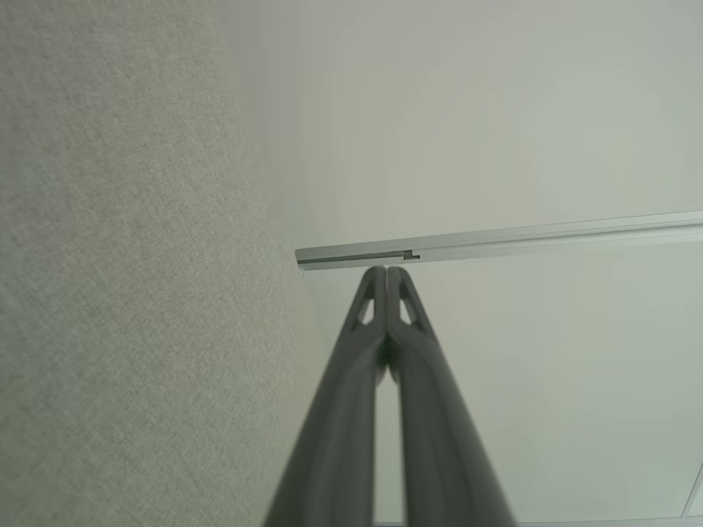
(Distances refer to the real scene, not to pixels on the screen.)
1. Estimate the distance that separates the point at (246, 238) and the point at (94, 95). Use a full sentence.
The 3D distance between the point at (246, 238) and the point at (94, 95) comes to 0.149 m.
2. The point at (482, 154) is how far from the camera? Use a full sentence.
The image puts the point at (482, 154) at a depth of 0.613 m.
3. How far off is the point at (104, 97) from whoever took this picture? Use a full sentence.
The camera's distance to the point at (104, 97) comes out to 0.191 m.
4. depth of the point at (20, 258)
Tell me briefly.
The point at (20, 258) sits 0.150 m from the camera.
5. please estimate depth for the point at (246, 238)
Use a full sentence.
The range from the camera to the point at (246, 238) is 0.316 m.
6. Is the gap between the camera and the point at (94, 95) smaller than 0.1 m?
no
